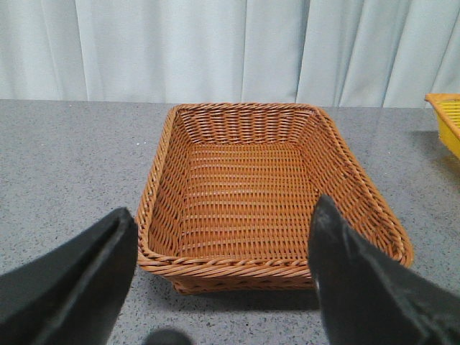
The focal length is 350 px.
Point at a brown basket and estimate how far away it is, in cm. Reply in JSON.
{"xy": [273, 267], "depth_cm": 27.9}
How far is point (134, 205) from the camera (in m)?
0.44
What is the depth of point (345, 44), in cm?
68.2
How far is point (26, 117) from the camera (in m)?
0.65
